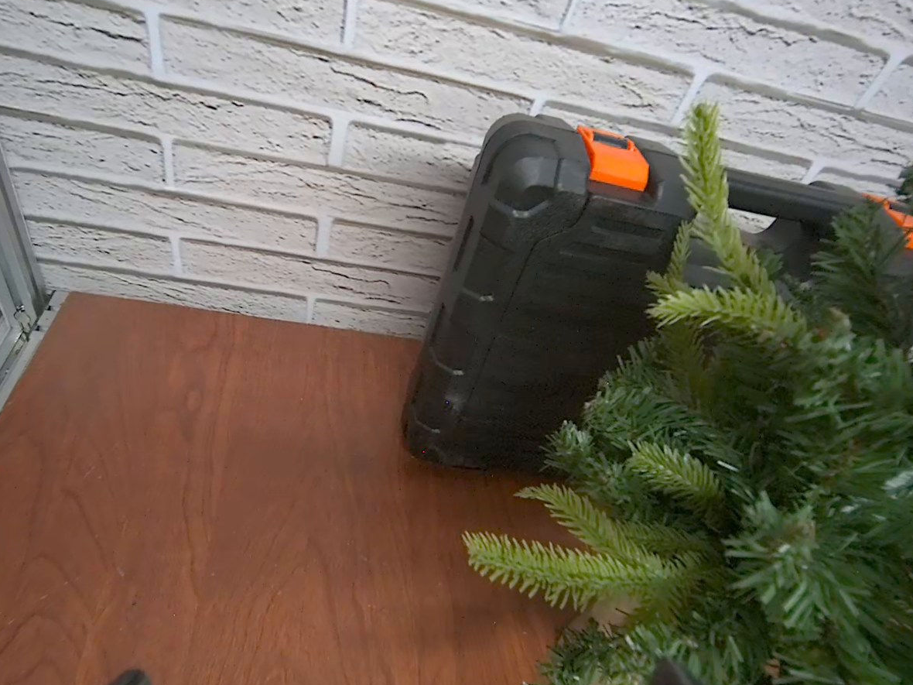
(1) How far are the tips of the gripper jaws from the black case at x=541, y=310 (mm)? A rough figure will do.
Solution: 287 millimeters
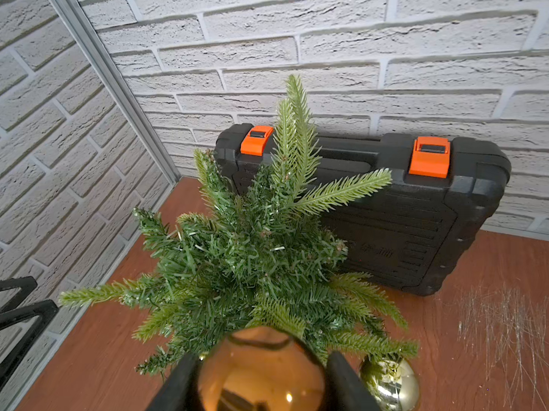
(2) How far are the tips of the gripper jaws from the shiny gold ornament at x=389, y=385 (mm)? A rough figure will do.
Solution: 208 millimeters
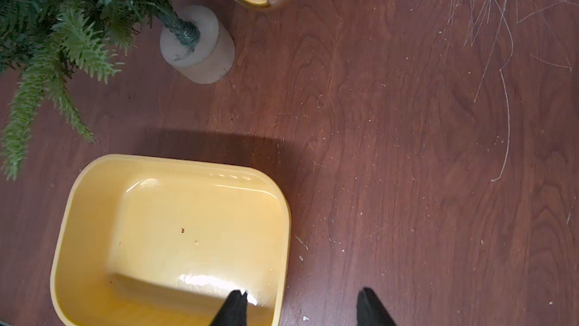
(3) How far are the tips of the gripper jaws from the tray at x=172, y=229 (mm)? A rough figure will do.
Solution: 301 millimeters
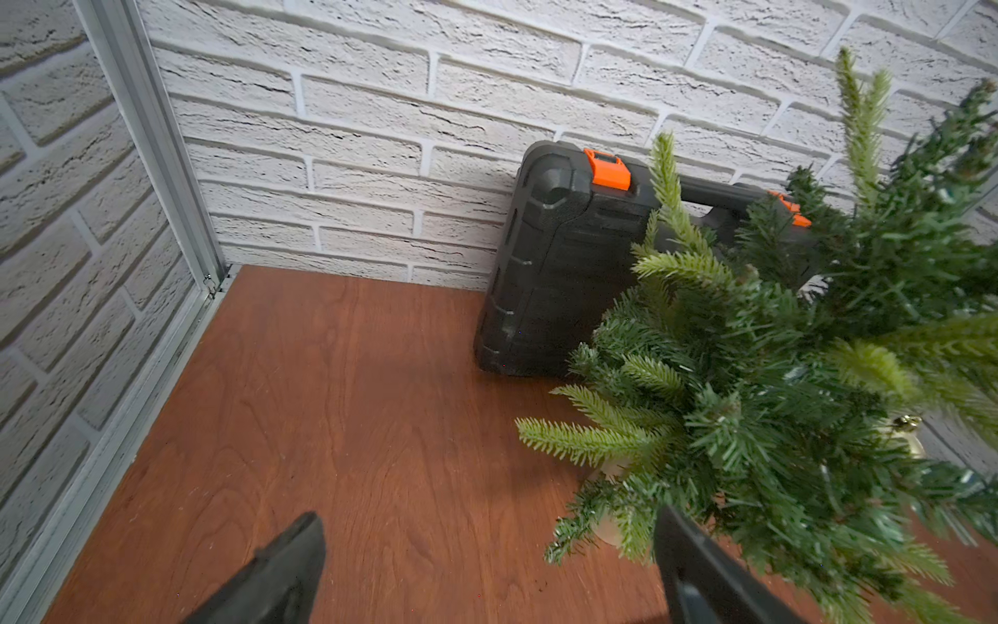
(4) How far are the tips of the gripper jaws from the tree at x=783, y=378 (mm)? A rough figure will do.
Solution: 215 millimeters
